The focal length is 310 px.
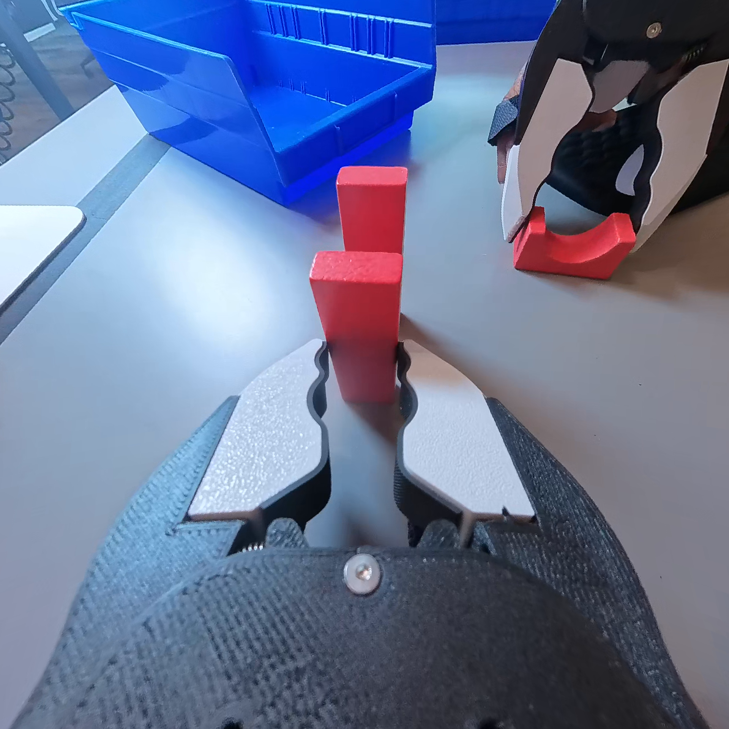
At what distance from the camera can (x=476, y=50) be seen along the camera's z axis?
18.33 inches

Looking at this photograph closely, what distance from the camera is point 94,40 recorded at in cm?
28.6

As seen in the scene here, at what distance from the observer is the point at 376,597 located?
0.155ft

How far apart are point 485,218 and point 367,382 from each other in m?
0.191

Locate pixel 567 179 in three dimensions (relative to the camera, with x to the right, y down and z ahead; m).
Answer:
(0.169, -0.155, 0.255)

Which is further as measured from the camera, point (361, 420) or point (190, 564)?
point (361, 420)

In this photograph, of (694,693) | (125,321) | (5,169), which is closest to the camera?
(694,693)

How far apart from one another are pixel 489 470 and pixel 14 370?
0.288 metres

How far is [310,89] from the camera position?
15.66 inches

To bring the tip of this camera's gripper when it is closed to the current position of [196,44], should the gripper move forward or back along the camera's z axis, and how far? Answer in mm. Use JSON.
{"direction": "forward", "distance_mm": 222}

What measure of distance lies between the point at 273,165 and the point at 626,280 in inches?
10.58

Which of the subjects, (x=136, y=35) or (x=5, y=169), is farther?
(x=5, y=169)

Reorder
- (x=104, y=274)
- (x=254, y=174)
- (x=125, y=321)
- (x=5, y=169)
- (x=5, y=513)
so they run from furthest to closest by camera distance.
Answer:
1. (x=5, y=169)
2. (x=254, y=174)
3. (x=104, y=274)
4. (x=125, y=321)
5. (x=5, y=513)

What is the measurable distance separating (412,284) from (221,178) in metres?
0.241

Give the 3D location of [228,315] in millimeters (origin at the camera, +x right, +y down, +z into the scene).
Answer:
(-95, -34, 214)

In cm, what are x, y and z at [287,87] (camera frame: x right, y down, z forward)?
(-10.6, -38.1, 42.1)

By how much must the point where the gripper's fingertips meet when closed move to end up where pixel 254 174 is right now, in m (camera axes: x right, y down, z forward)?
(-0.097, -0.159, 0.126)

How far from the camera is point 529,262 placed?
8.39 inches

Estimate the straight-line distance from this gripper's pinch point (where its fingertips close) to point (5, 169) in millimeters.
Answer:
504

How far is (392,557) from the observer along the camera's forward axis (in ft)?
0.170

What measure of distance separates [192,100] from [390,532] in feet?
1.132

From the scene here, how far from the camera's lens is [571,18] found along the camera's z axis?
159 millimetres

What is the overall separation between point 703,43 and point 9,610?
421 mm

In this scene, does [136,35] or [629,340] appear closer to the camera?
[629,340]

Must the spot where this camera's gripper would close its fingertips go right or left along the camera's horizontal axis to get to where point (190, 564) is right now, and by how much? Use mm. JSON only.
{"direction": "left", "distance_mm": 31}

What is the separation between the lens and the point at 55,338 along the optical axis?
0.692 feet

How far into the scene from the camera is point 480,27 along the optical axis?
48.5 cm
